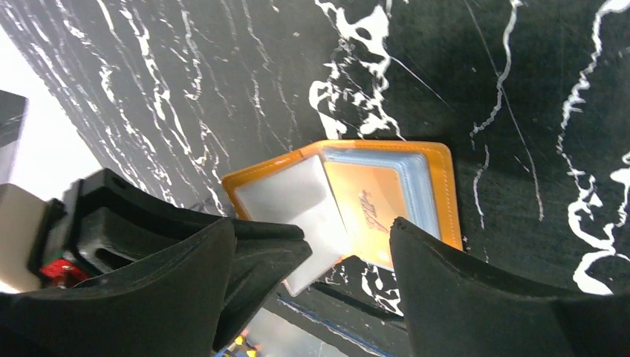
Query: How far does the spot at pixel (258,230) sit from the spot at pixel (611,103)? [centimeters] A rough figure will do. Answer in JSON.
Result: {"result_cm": 17}
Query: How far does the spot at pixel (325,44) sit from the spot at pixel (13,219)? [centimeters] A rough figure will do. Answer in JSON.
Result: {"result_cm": 16}
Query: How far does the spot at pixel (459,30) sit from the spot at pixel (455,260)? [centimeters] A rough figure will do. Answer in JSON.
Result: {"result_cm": 10}
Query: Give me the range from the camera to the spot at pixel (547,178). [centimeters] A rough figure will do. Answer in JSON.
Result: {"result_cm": 15}
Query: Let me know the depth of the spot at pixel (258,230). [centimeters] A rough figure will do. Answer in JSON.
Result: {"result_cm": 19}
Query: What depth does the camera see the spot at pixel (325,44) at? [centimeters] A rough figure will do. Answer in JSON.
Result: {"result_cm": 17}
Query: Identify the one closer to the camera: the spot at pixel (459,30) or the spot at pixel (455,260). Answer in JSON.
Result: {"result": "spot at pixel (455,260)"}
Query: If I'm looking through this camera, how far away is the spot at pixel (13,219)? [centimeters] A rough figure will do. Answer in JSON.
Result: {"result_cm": 12}
